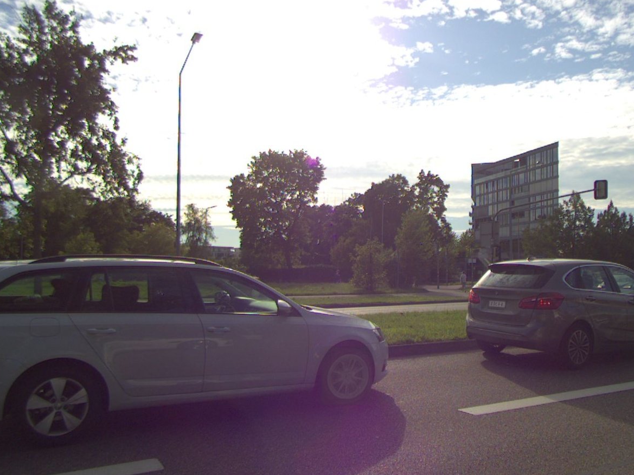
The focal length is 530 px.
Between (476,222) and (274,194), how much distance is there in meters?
46.8

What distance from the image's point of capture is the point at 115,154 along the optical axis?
1983cm

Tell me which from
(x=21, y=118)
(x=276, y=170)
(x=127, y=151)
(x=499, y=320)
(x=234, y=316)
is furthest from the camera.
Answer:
(x=276, y=170)

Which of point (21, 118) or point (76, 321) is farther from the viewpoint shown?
point (21, 118)

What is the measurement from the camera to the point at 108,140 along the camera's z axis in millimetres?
20068

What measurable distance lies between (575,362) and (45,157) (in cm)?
2112

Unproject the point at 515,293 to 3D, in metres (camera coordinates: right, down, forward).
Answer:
(2.88, 0.78, 7.61)

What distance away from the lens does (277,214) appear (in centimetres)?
7825

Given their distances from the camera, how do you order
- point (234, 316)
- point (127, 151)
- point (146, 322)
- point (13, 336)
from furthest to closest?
point (127, 151), point (234, 316), point (146, 322), point (13, 336)

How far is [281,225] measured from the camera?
3082 inches

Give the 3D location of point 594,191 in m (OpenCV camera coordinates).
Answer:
(14.74, -2.36, 27.93)

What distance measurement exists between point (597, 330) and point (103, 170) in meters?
18.6

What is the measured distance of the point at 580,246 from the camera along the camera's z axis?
250ft

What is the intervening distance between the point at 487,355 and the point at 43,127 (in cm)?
1808

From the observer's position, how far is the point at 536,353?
8.32 m

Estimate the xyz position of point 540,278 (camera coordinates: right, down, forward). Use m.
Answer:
(3.21, 0.57, 7.52)

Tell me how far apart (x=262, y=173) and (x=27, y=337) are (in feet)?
251

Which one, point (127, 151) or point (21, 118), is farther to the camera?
point (127, 151)

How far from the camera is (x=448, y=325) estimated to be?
10189mm

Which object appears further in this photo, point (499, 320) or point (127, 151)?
point (127, 151)

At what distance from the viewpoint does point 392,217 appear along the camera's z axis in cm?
7974

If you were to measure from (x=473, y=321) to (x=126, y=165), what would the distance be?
17462 mm

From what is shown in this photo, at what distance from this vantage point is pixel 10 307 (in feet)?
13.5
